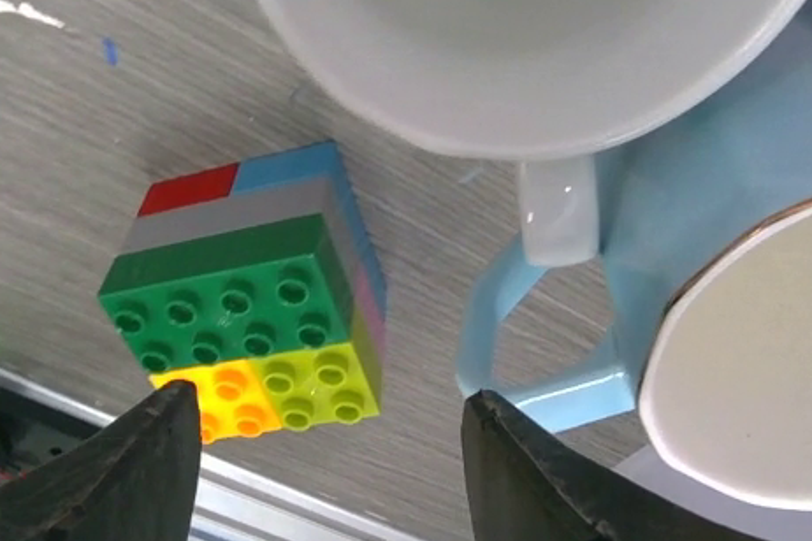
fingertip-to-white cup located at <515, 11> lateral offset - Right: 37 millimeters.
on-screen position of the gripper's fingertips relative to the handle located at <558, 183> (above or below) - Below.
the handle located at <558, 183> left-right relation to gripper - Right.
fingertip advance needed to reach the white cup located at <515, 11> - 59 millimeters.
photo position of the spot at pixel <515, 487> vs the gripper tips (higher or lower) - Lower.
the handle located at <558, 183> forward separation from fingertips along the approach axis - 30 millimeters.
